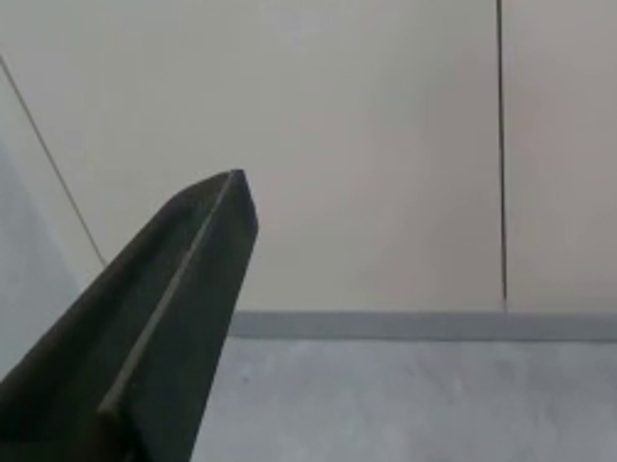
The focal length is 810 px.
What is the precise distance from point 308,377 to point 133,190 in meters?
0.303

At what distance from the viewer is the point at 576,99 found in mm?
583

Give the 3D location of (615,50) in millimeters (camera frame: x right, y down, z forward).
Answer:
(219, -131, 546)

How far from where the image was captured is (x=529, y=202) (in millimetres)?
669

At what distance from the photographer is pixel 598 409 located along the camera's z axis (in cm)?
80.3

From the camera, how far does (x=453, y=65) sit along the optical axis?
1.909 ft

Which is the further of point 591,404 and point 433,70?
point 591,404

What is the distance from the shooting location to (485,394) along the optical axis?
0.847 m

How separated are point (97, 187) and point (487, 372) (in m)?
0.437

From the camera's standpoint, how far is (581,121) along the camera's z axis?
59.7 centimetres

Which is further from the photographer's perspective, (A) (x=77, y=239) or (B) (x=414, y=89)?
(A) (x=77, y=239)

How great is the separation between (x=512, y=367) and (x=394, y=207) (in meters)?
0.281

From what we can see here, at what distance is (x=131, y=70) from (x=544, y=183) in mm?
332

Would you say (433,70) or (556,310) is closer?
(433,70)

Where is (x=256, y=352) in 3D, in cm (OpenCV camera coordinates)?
(-5.3, 13.8, 94.8)

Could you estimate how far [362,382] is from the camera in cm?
89.2

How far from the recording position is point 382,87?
60.9cm

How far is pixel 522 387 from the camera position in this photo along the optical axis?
84.4 cm

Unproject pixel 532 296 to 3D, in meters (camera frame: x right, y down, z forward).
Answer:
(0.218, 0.064, 0.759)

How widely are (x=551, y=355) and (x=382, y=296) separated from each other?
0.729 ft

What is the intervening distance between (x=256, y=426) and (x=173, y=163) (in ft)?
1.061
